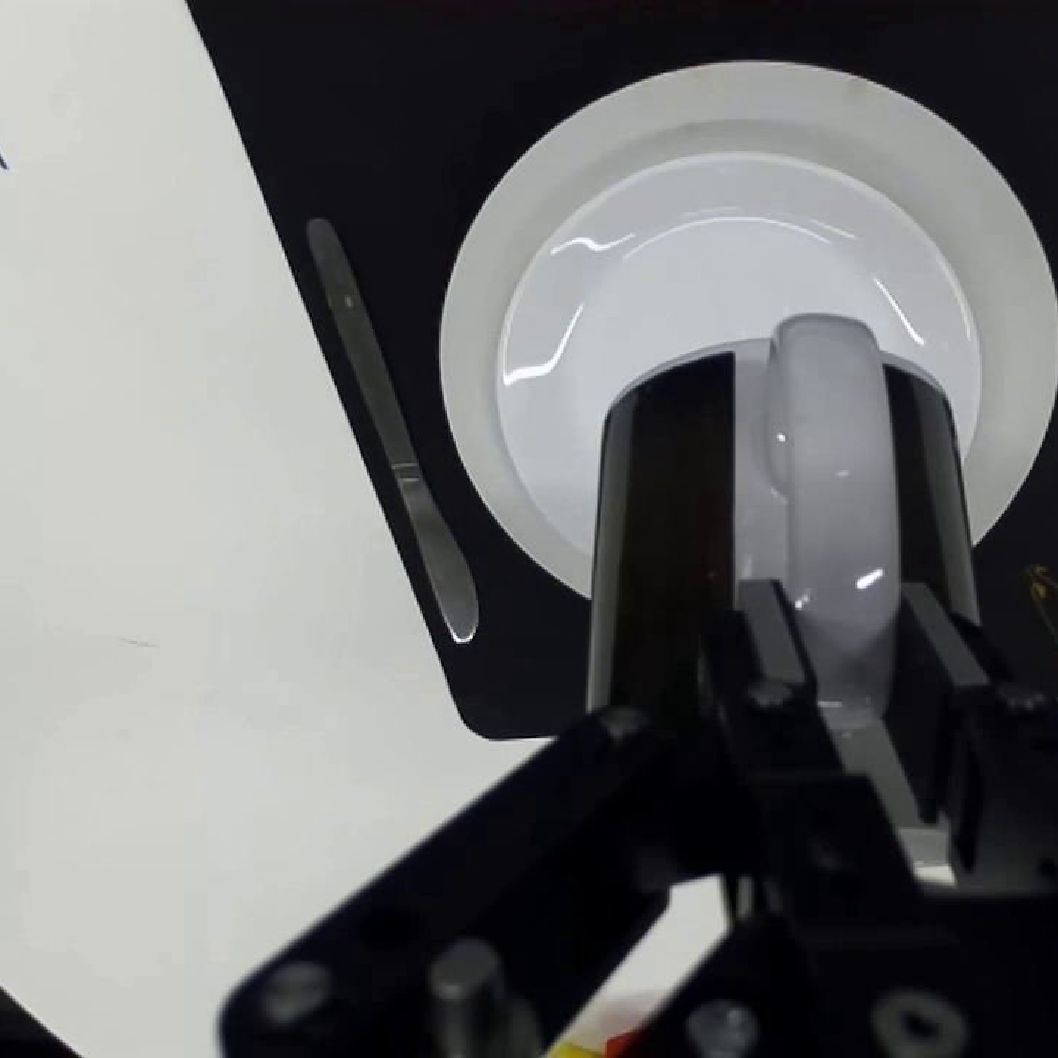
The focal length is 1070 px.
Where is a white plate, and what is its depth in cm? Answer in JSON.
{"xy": [788, 137], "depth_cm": 38.1}
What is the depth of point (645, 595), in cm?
19.0
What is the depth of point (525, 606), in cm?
51.8
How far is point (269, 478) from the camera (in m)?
0.495
